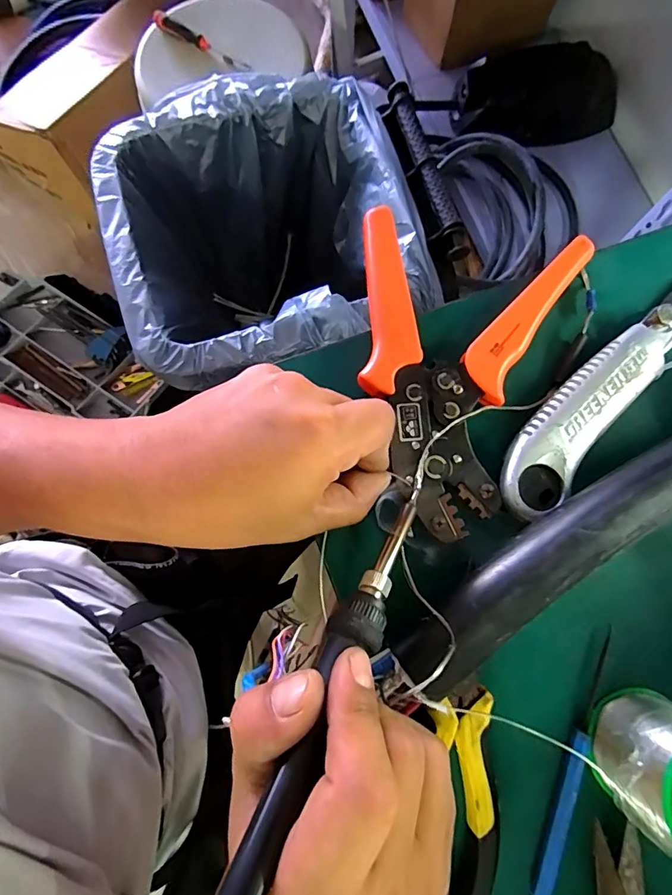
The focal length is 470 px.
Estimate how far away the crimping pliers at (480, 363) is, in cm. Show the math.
Edges: (381, 206), (448, 543)
Physical size across the view ≈ 18.5 cm
Apparent size = √((448 − 381)² + (543 − 206)²) = 344 px
Depth = focal length × physical size ÷ apparent size = 470 × 18.5 ÷ 344 = 25.3 cm
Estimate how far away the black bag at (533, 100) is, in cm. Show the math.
Edges: (450, 114), (616, 92)
Physical size across the view ≈ 37.5 cm
Apparent size = √((616 − 450)² + (114 − 92)²) = 167 px
Depth = focal length × physical size ÷ apparent size = 470 × 37.5 ÷ 167 = 105.5 cm
